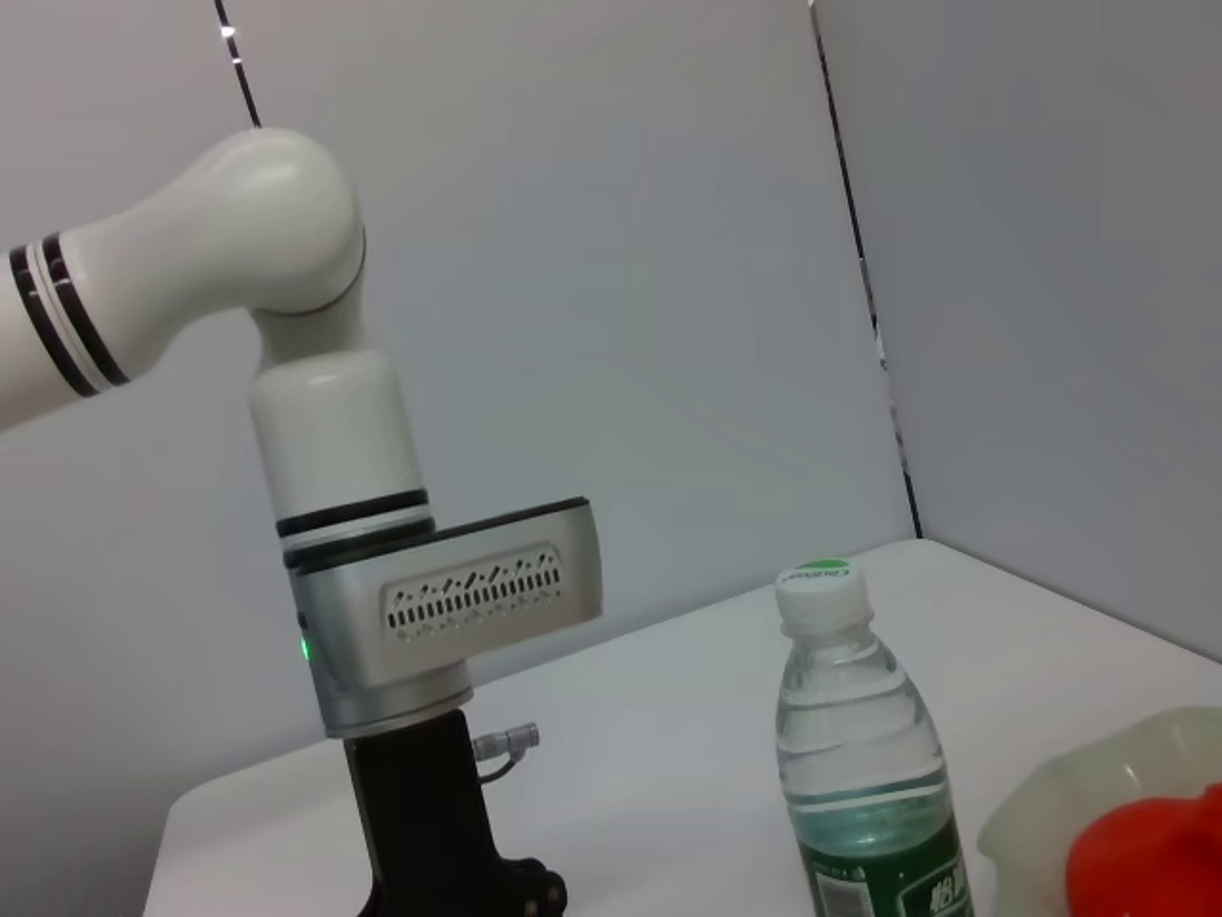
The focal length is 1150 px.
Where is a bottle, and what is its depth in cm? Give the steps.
Pixel: (860, 765)
Edge pixels: (778, 760), (934, 731)
Apparent span = √((934 - 778)² + (760 - 731)²) = 159 px
Actual span ≈ 5.7 cm
Distance = focal length × actual span / apparent span = 1150 × 5.7 / 159 = 41.2 cm
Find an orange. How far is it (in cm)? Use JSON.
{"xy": [1156, 862], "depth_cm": 40.7}
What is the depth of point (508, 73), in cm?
78.6
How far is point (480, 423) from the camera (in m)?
0.831
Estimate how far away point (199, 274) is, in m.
0.415
